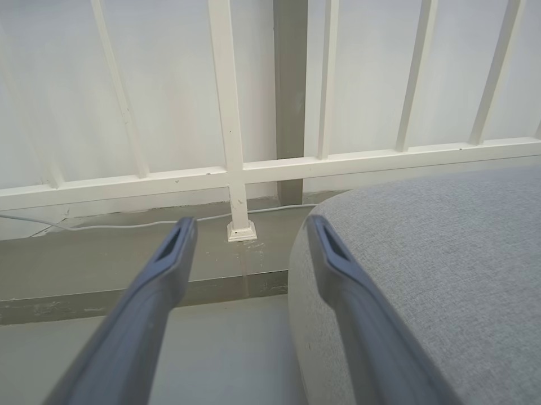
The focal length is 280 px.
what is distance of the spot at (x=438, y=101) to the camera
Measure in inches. Approx. 32.6in.
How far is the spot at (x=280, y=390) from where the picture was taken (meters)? Approx. 0.454m.
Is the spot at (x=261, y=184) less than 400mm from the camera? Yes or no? No.
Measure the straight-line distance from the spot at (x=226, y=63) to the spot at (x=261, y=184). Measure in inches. Approx. 16.9in.
